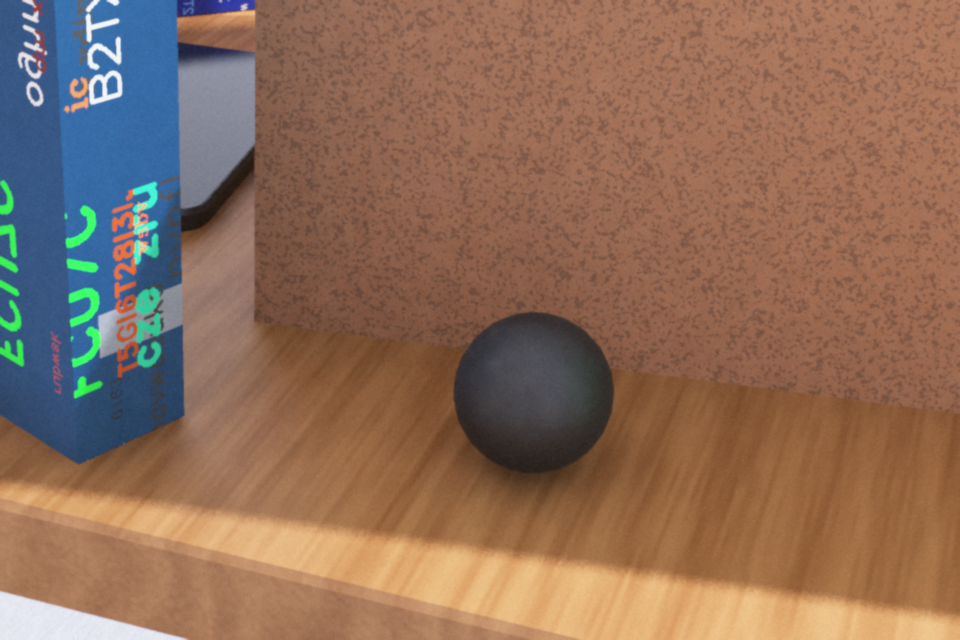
(1) Say the depth of the ball seen at x=533, y=392.
Solution: 461mm
(2) Check whether the distance from the camera to the surface at x=619, y=367 exceeds 700mm.
Solution: no
(3) I want to know how far the ball seen at x=533, y=392 is from the surface at x=472, y=33.
Solution: 106mm
(4) Let me know the depth of the surface at x=402, y=583.
Solution: 439mm
(5) From the camera, how far is the surface at x=760, y=334?
Solution: 527mm
